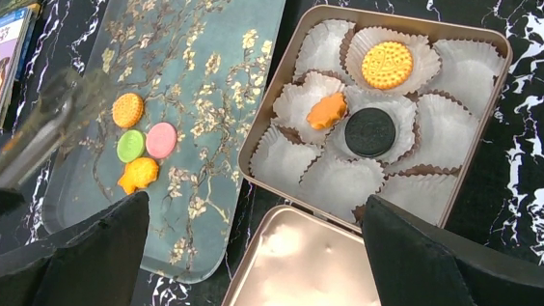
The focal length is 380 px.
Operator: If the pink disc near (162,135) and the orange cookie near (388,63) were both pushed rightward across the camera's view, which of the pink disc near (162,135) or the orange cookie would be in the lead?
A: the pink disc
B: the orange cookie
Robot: B
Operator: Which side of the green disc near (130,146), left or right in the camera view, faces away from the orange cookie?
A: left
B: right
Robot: A
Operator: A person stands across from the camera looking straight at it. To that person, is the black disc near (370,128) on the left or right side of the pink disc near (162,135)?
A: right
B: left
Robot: B
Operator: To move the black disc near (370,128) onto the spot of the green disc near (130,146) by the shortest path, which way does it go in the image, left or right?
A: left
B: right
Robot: A
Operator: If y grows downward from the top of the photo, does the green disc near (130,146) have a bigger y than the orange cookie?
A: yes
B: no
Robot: A
